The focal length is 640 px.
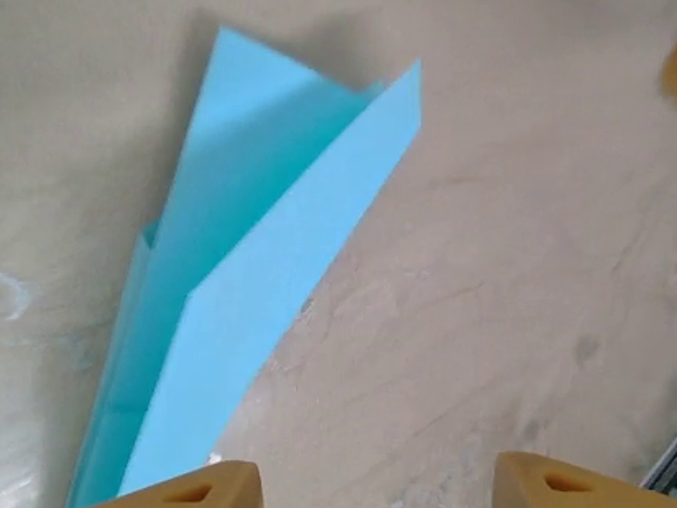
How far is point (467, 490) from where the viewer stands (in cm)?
27.4

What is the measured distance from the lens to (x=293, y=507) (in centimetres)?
21.1

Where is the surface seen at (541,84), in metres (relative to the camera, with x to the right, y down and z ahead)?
(0.088, -0.073, 0.272)

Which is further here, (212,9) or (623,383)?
(623,383)

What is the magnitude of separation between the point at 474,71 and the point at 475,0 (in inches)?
1.02

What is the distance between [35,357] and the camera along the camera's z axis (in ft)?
0.50

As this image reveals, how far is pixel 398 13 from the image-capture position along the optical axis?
0.21 m

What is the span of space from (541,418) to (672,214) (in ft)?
0.53

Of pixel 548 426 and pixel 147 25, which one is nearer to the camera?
pixel 147 25

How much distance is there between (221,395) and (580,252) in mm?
209

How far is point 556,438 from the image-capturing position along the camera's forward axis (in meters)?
0.32

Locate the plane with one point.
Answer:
(267,286)

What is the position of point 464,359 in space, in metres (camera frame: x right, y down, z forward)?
(0.052, 0.043, 0.260)

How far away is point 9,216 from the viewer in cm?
14.6

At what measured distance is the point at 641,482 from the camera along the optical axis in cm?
39.6

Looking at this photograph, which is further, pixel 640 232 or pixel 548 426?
pixel 640 232

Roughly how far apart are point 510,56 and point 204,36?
0.451 ft

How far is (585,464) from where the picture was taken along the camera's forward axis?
342 millimetres
